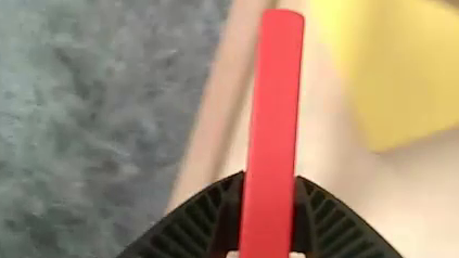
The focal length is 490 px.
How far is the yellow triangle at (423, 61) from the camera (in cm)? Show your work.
True span ≈ 4.7 cm
Opposite edges: (388, 148), (448, 3)
Span in pixels = √((448 − 388)² + (148 − 3)²) = 157 px
Depth = focal length × true span / span in pixels = 490 × 4.7 / 157 = 14.7 cm
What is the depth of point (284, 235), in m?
0.105
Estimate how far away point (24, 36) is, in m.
0.172
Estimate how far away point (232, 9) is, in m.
0.156
